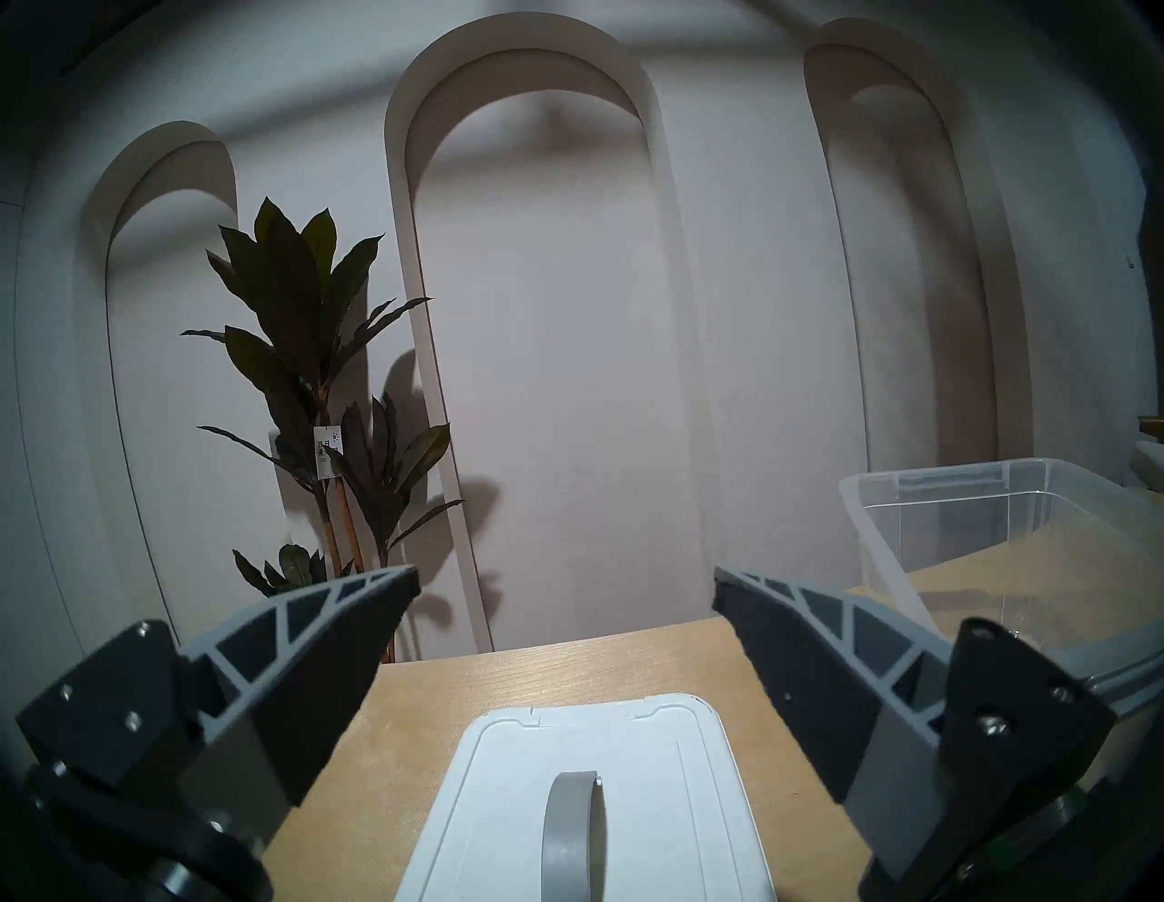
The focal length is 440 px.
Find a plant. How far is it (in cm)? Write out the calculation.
Location: (305, 568)
Opposite edges: (241, 574), (325, 565)
Size in the image = √((325 - 241)² + (574 - 565)²) = 84 px
Actual size ≈ 20.4 cm
Distance = focal length × actual size / size in the image = 440 × 20.4 / 84 = 106.9 cm
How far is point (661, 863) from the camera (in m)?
0.21
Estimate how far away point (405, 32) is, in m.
1.12
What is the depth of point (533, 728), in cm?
34.7
